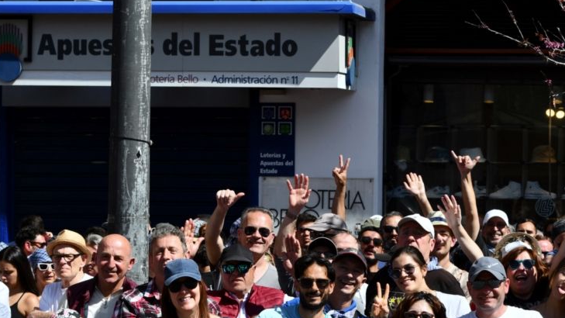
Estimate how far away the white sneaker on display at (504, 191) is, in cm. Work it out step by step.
Opposite edges: (489, 194), (522, 194)
True size ~ 38.2 cm
Size in pixels = 522 - 489 = 33 px
Focal length ~ 1440 px
Distance from the camera = focal length * true size / size in pixels = 1440 * 38.2 / 33 = 1666.9 cm
